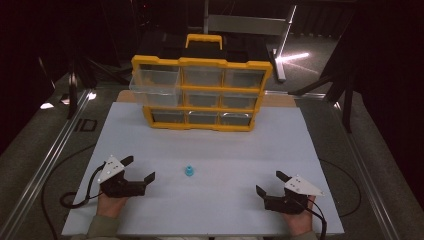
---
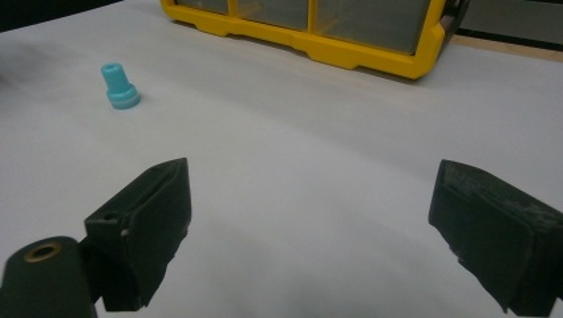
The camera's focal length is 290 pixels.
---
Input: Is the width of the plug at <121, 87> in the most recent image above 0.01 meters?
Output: yep
